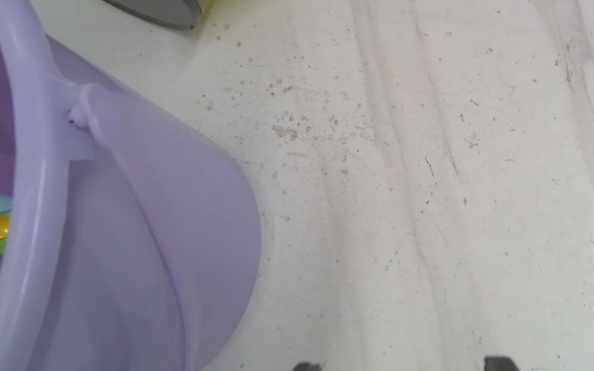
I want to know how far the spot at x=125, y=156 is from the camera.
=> It's 139 millimeters away.
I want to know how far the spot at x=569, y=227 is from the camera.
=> It's 224 millimeters away.
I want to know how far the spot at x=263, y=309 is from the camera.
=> It's 284 millimeters away.
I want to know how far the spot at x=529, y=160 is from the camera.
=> It's 236 millimeters away.
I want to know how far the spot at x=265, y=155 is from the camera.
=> It's 297 millimeters away.
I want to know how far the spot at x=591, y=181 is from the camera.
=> It's 222 millimeters away.
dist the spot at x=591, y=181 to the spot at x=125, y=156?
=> Around 238 millimeters.
